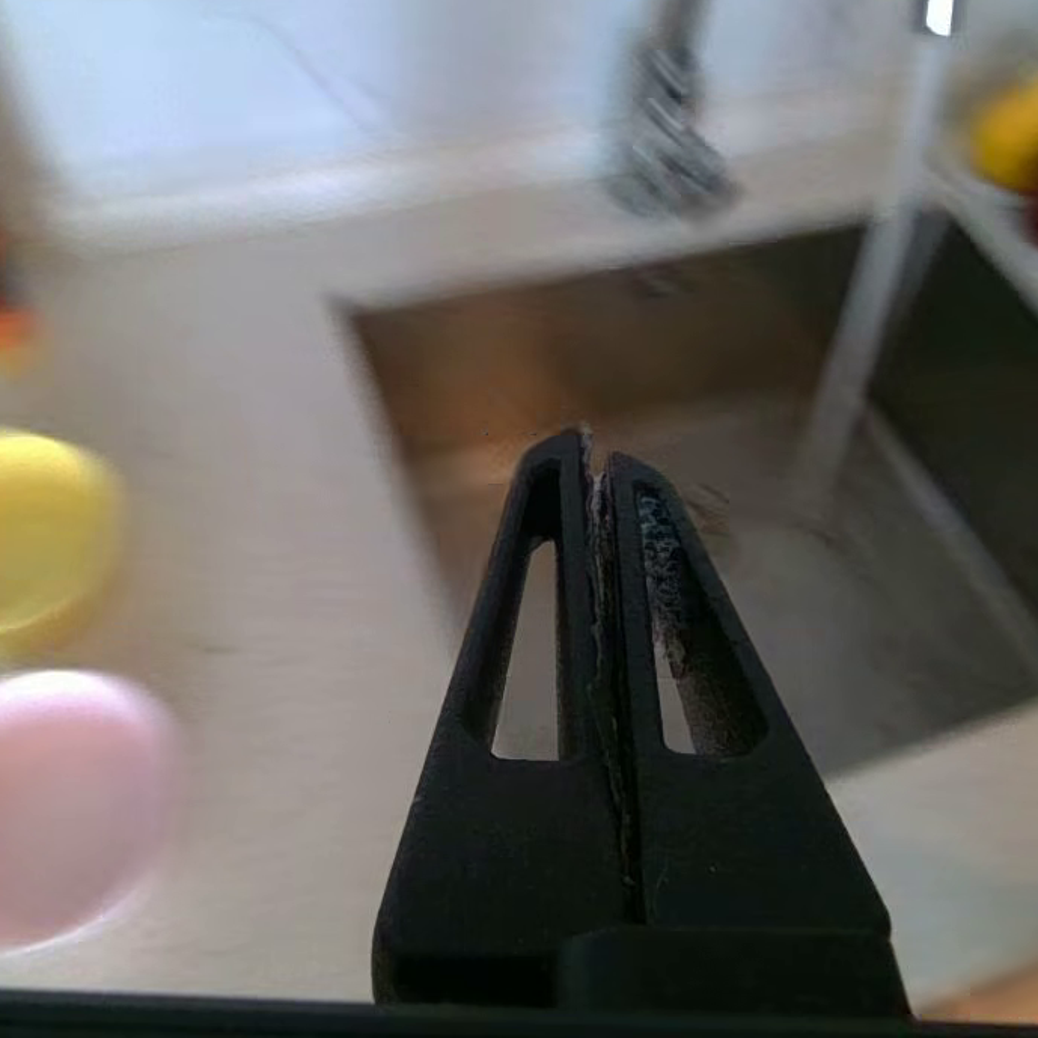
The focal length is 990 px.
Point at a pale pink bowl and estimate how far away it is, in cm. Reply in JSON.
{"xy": [36, 791], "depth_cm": 46.5}
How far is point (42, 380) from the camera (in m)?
0.614
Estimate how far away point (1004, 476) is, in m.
0.789
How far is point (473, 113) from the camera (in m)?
0.709
